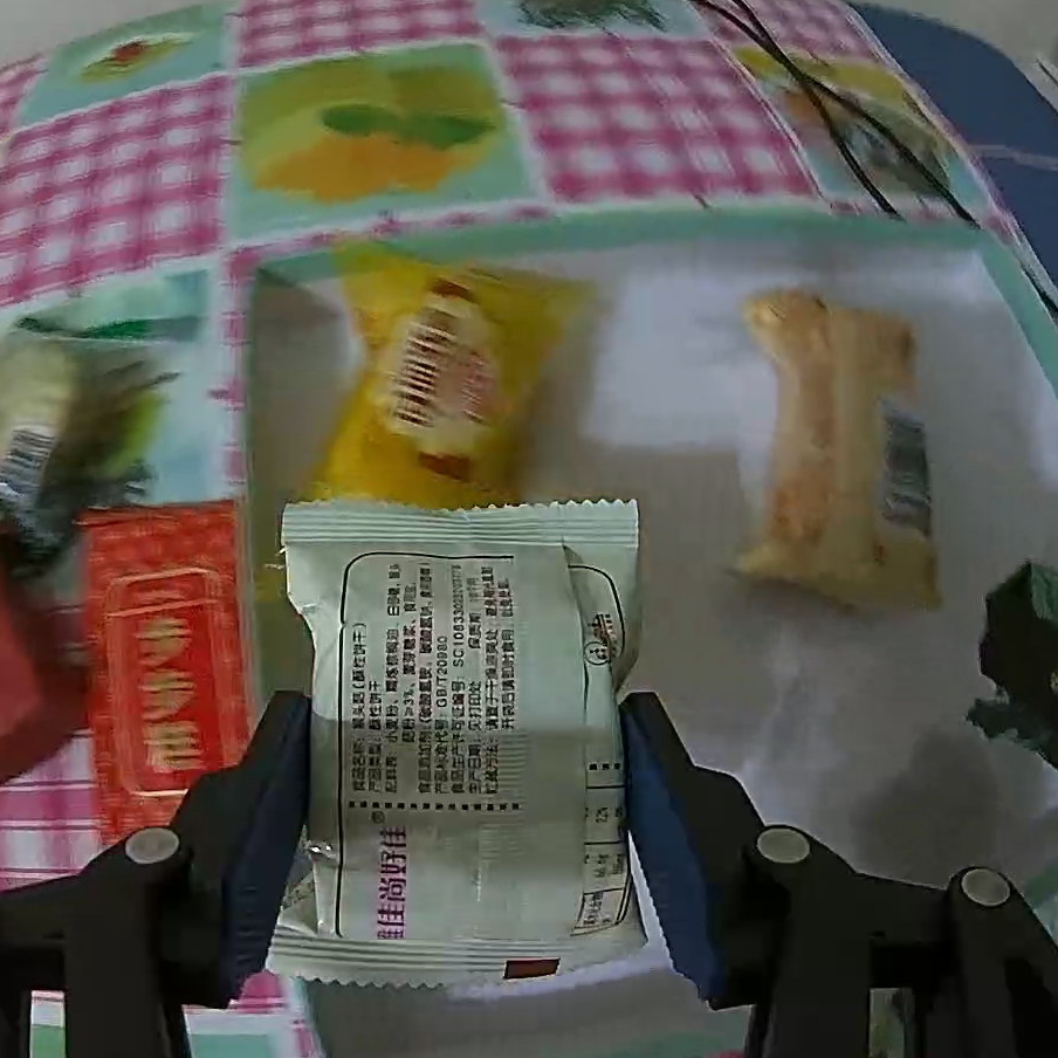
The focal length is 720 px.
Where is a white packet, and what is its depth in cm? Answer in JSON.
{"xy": [472, 638], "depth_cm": 11.2}
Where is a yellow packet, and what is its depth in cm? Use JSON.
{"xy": [459, 342], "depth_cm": 16.8}
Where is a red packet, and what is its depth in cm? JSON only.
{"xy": [159, 569], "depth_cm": 18.7}
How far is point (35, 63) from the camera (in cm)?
30.3
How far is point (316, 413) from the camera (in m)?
0.214
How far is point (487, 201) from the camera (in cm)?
24.9
